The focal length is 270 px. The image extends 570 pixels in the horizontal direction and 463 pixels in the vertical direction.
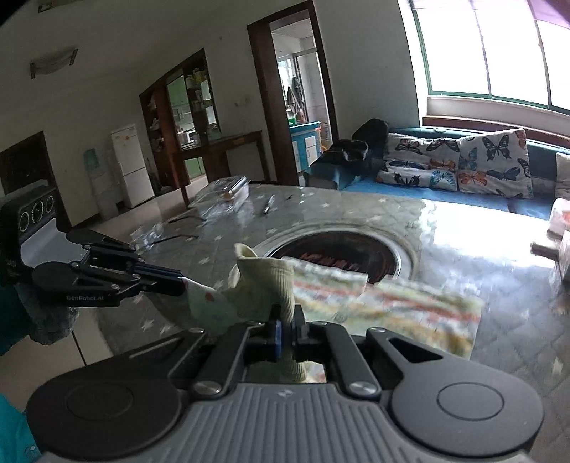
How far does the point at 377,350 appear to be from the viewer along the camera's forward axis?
0.076m

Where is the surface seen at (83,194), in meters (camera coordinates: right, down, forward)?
(-3.559, -0.917, 3.617)

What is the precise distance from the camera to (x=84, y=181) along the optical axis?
3576mm

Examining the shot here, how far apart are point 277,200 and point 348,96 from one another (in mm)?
1799

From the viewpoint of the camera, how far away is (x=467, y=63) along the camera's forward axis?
1.656 meters

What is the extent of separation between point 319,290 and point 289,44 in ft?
15.244

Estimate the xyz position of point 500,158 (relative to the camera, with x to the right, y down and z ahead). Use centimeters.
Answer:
(145.0, -59.2, 126.6)

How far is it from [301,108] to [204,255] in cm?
414.4

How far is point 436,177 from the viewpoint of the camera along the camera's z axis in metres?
1.516

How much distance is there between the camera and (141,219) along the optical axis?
3.450 meters

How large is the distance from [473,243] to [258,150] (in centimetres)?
281.1

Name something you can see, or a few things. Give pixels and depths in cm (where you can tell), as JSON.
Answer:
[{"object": "garment", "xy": [410, 306], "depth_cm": 30.4}, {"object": "ribbed cuff", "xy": [274, 281]}, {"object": "table", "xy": [463, 228], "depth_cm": 45.1}, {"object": "clear plastic box", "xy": [224, 192]}]

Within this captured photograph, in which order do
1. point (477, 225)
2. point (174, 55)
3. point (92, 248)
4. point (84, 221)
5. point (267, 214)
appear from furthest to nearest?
point (84, 221)
point (174, 55)
point (267, 214)
point (477, 225)
point (92, 248)

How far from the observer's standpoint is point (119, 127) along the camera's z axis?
149.08 inches

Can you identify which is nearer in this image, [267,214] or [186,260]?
[186,260]

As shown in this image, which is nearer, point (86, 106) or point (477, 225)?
point (477, 225)

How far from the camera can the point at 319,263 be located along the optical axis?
1.477 feet

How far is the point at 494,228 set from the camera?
0.424 m
